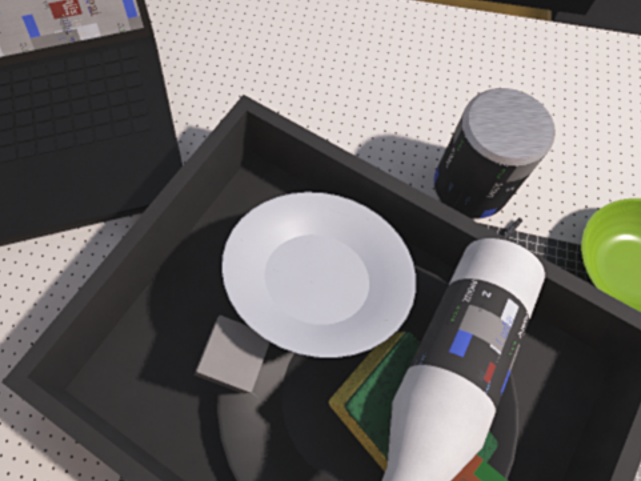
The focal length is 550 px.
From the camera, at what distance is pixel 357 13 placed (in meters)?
0.627

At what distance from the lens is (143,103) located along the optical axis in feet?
1.824

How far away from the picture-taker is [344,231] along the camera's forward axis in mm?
462

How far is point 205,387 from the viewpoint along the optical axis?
0.464 meters

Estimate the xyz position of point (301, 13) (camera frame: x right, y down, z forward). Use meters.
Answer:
(-0.022, -0.259, 0.625)

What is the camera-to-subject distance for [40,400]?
0.386 m

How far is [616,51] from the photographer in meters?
0.620

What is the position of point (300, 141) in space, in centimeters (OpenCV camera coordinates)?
(-1.8, -8.6, 47.7)

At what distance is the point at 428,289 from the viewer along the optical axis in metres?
0.485

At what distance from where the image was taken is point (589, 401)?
0.474 m

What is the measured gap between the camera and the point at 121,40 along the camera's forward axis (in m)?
0.585

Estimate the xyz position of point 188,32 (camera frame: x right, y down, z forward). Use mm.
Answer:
(-148, -234, 609)
